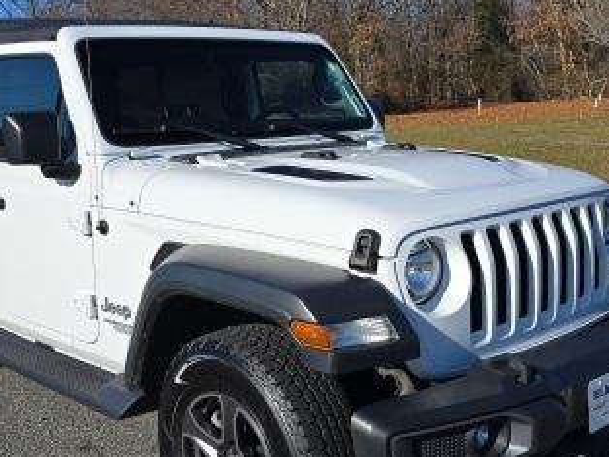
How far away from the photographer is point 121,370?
3.59 m

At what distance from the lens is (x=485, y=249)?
114 inches

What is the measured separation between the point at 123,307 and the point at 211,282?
0.80m

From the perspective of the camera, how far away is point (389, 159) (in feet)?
12.1

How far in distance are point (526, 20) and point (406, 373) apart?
48.5 m

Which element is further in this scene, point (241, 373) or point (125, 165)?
point (125, 165)

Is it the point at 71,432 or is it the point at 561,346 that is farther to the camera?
the point at 71,432

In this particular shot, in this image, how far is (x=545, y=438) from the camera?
105 inches

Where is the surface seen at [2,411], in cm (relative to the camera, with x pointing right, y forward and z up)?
(-155, 467, -94)

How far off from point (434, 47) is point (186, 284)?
50290 mm

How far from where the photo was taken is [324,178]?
10.5 ft

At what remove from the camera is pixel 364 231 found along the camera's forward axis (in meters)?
2.72

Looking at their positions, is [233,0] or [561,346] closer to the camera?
[561,346]

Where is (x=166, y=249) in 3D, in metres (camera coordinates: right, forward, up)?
(-0.50, 3.31, -0.07)

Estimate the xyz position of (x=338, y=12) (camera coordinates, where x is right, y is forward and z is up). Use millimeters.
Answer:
(1626, 43377, 10231)

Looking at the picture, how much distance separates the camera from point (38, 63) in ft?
13.0

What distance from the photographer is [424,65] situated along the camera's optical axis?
5167cm

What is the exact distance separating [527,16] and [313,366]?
164 feet

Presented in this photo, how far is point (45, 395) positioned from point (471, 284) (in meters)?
2.90

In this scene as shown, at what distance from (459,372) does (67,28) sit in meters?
2.23

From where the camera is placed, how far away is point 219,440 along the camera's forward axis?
297 cm

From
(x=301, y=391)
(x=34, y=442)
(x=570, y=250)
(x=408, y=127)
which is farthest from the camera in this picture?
(x=408, y=127)

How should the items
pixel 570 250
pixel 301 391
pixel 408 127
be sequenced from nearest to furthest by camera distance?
pixel 301 391, pixel 570 250, pixel 408 127
